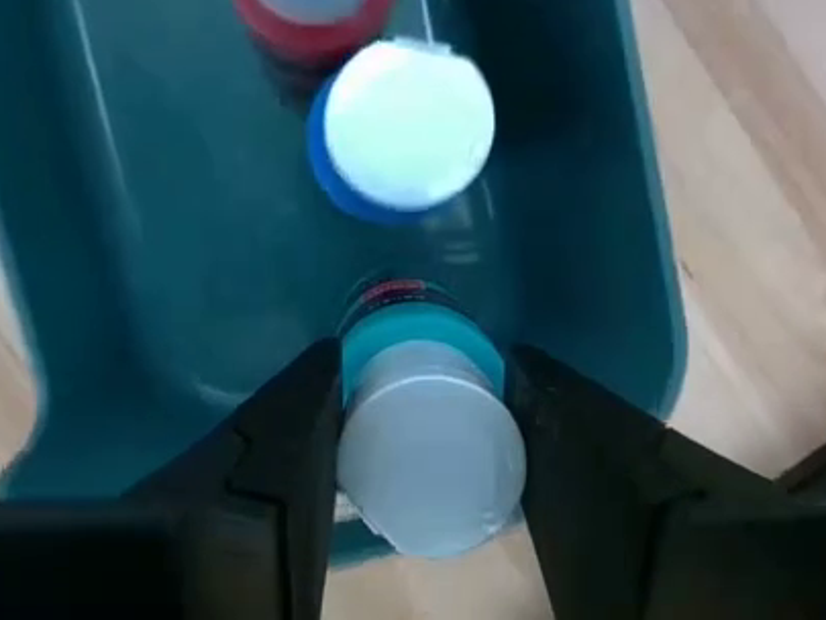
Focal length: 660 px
the white cap at (433, 453) aperture needed = 2.4 cm
the white cap at (433, 453) camera range = 8.9 cm
